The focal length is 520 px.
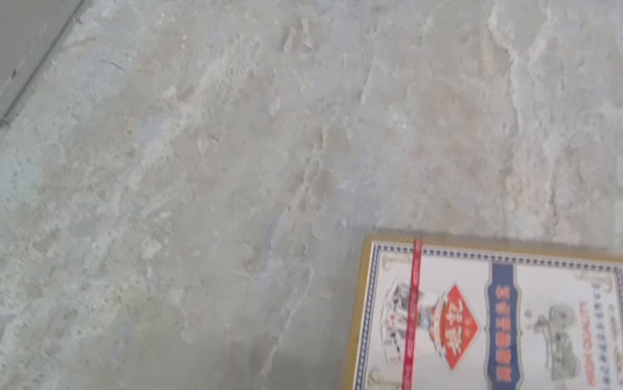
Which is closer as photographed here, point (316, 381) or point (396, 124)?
point (316, 381)

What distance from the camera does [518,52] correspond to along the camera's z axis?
239 mm

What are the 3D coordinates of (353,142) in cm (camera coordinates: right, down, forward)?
(1.8, -2.0, 22.5)

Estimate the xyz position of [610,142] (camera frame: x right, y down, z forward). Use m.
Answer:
(0.120, -0.019, 0.202)

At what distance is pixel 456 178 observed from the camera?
0.205 m

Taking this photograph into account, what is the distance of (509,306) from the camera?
0.153 metres

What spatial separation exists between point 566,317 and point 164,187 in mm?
164

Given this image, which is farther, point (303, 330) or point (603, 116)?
point (603, 116)

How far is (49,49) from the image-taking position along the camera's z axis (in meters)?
0.313

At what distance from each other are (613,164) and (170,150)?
0.187 metres

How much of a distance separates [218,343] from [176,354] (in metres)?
0.015

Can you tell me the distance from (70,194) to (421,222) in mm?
153

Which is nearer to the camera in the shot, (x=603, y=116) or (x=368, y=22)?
(x=603, y=116)

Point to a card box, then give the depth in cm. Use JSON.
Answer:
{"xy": [499, 337], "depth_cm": 14.8}

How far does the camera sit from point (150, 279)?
0.203 m

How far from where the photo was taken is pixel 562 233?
18.4 centimetres

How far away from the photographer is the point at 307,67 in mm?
257

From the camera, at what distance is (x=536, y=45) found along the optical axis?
0.240 metres
